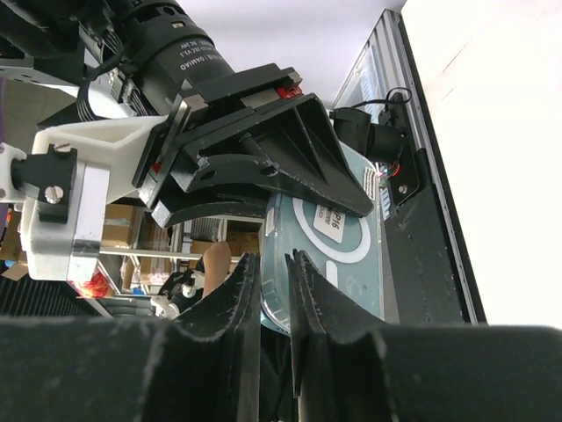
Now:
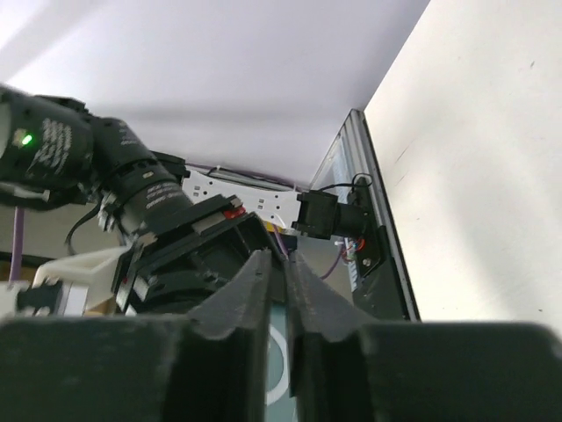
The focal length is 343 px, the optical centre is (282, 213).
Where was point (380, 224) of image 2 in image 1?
[419, 147]
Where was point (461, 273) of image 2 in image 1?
[523, 202]
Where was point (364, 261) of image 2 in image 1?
[400, 188]
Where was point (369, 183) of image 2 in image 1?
[406, 99]
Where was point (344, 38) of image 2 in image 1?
out of view
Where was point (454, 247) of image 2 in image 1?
[515, 172]
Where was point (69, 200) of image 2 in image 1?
moved
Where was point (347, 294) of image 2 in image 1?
on the gripper
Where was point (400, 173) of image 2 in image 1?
[447, 86]
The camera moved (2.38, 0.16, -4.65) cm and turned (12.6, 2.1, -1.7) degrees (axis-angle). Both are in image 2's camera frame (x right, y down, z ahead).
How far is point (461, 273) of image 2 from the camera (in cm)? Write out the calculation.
In image 1: (523, 202)
Lens distortion: small
With the camera's turn undone = (523, 202) rotated by (-12.6, -2.1, 1.7) degrees = (508, 285)
Disparity in x = 508 - 461 = 47 px
Pixels from centre = 508 - 282 = 226 px
Depth = (focal length × move right - pixels from centre × move ahead) / disparity = (343 × 2.38 - 226 × (-4.65)) / 47 = (816.34 - (-1050.9)) / 47 = 1867.24 / 47 = 39.7 cm
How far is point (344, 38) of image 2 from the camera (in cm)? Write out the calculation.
In image 1: out of view, so can't triangulate
Depth ≈ 64.5 cm
